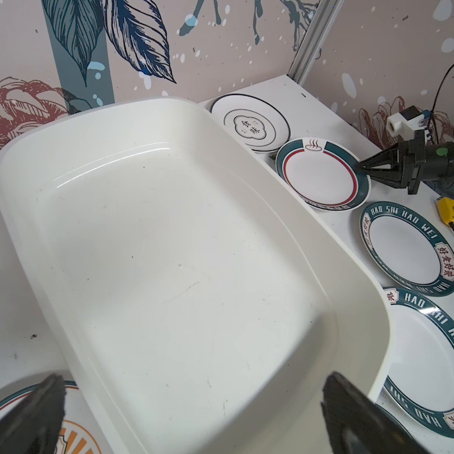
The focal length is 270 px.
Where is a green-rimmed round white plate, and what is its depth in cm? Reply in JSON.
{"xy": [437, 384], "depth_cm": 36.6}
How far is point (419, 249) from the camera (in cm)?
49.2
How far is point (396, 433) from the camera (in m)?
0.07
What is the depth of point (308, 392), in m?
0.32
